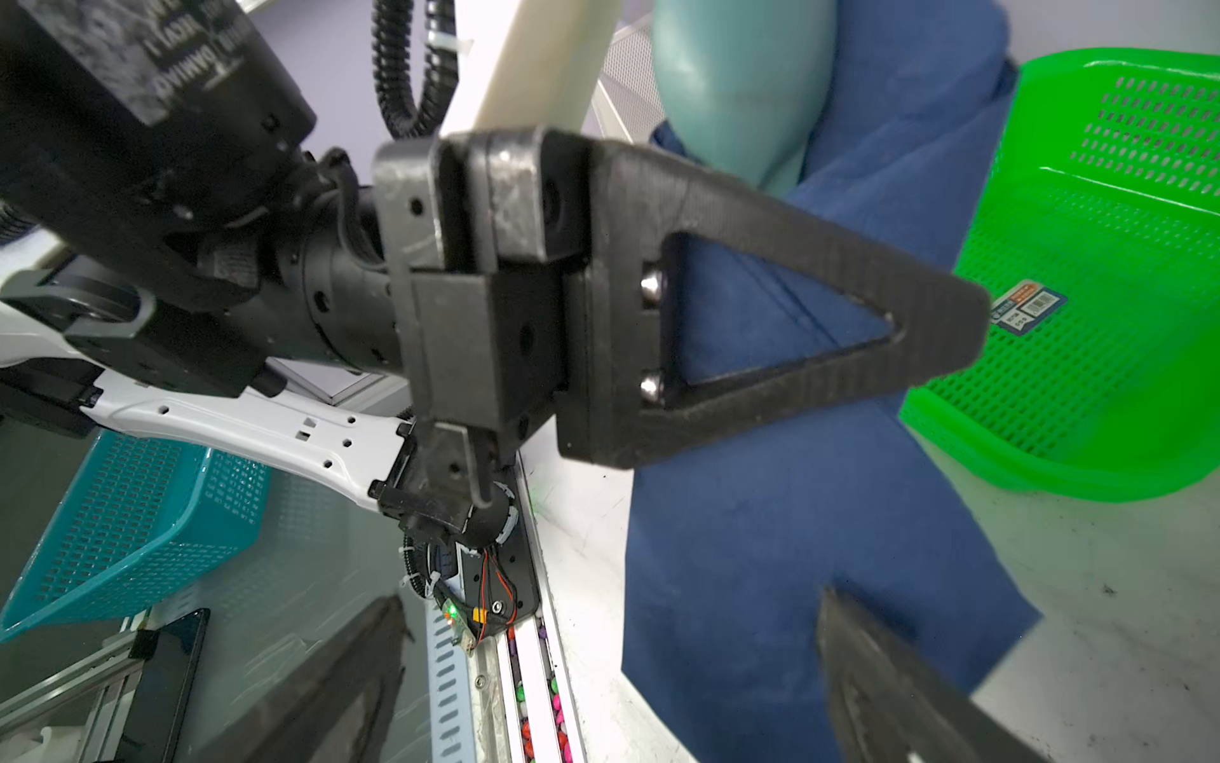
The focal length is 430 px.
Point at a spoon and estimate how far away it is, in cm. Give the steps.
Location: (740, 86)
Opposite edges: (660, 99), (826, 99)
Span in pixels = 826 - 660 = 166 px
Actual span: about 3.4 cm
Depth = focal length * actual span / span in pixels = 430 * 3.4 / 166 = 8.8 cm
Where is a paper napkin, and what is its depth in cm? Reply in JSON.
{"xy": [760, 528], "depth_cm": 10.2}
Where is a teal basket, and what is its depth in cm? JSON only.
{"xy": [132, 515], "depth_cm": 61.7}
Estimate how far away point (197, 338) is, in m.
0.141
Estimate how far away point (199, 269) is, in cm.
11.1
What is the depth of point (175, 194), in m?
0.096
